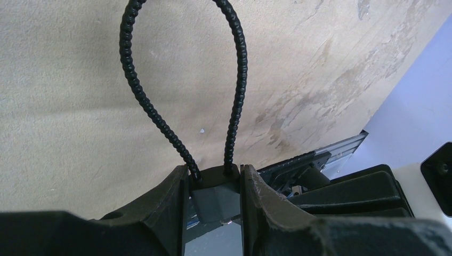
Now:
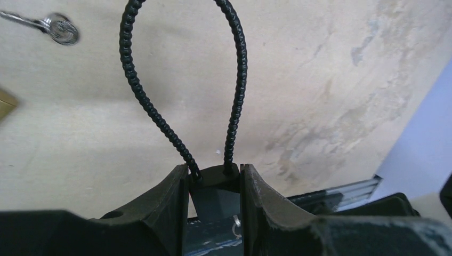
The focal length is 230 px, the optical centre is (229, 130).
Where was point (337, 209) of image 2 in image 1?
[324, 167]
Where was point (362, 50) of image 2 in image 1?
[369, 0]
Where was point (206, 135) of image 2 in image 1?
[186, 116]
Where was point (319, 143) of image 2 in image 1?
[312, 108]
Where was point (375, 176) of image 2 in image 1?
[362, 131]
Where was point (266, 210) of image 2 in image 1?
on the gripper
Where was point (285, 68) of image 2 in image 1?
[280, 28]
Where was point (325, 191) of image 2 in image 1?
[314, 152]
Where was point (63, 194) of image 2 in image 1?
[17, 201]
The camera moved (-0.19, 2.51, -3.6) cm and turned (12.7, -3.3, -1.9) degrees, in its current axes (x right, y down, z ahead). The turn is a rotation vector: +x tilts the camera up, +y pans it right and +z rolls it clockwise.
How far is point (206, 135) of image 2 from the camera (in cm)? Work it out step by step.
In image 1: (186, 116)
Lens distortion: small
With the camera's turn undone = (186, 116) rotated by (-12.7, 3.3, 1.9) degrees = (199, 166)
Shift in y = 166 − 135 = 31 px
Pixels from centre = 166 − 130 = 36 px
Depth = (focal length × move down − pixels from centre × move ahead) / shift = (230 × 2.51 − 36 × (-3.6)) / 31 = (577.3 − (-129.6)) / 31 = 706.9 / 31 = 22.8 cm
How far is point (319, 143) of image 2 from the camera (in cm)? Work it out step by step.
In image 1: (312, 108)
Lens distortion: small
With the camera's turn undone = (312, 108) rotated by (-12.7, 3.3, 1.9) degrees = (328, 162)
Shift in y = 162 − 143 = 19 px
Pixels from centre = 162 − 130 = 32 px
Depth = (focal length × move down − pixels from centre × move ahead) / shift = (230 × 2.51 − 32 × (-3.6)) / 19 = (577.3 − (-115.2)) / 19 = 692.5 / 19 = 36.4 cm
